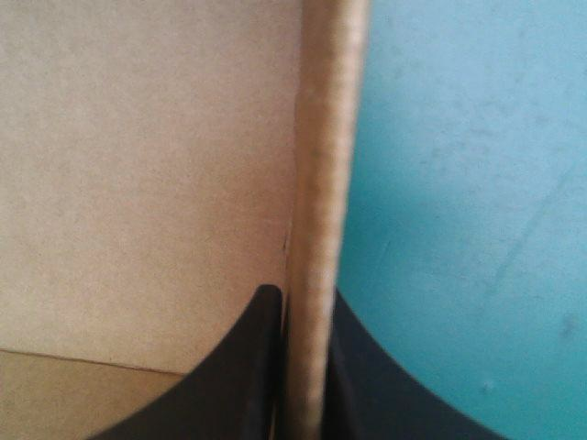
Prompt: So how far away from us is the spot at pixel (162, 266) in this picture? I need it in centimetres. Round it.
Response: About 17 centimetres.

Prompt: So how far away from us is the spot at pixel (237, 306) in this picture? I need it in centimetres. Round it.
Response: About 17 centimetres.

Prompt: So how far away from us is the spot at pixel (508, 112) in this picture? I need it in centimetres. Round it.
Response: About 15 centimetres.

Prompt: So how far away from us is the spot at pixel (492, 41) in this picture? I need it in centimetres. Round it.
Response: About 14 centimetres.

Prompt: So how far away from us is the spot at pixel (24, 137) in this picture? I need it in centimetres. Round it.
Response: About 17 centimetres.

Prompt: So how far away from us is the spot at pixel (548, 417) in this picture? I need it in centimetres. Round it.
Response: About 17 centimetres.

